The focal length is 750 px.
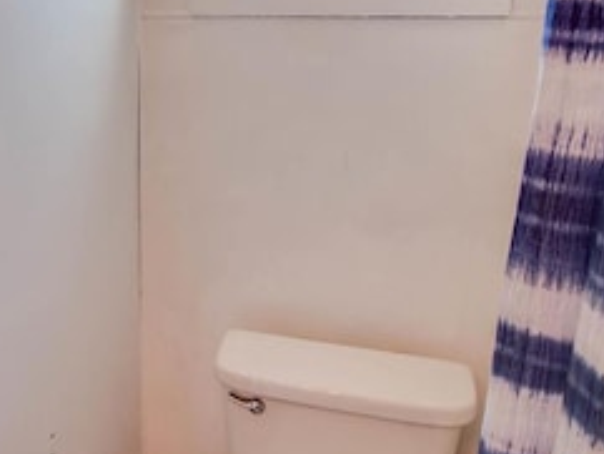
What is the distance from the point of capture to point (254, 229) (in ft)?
4.81

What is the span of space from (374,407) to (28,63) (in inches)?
30.3

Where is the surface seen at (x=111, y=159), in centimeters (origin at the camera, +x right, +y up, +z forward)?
(-34, 12, 129)

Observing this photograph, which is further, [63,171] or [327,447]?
[327,447]

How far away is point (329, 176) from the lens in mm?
1423

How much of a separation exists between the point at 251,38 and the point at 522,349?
2.73 feet

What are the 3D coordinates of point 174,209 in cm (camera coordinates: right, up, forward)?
(-25, 3, 147)

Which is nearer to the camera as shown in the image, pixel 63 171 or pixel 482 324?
pixel 63 171

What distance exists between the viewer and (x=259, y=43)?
1.36m

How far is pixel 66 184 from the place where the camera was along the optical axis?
1.10 meters

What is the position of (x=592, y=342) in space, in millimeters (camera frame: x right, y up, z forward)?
(195, -77, 615)

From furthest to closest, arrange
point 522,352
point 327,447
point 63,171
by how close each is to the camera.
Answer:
point 327,447 → point 63,171 → point 522,352

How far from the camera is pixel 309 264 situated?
1.47m

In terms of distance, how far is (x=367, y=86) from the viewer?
1.37 metres

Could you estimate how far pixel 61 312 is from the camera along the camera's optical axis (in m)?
1.13

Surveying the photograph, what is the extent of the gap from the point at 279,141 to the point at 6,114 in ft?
2.02

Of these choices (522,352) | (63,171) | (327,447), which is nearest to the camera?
(522,352)

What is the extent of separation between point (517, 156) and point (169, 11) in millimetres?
649

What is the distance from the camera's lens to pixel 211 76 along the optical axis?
1.39 metres

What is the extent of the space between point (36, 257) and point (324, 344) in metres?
0.61

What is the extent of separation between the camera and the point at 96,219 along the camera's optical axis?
1.25 m

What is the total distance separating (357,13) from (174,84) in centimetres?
35

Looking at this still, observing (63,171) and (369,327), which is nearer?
(63,171)
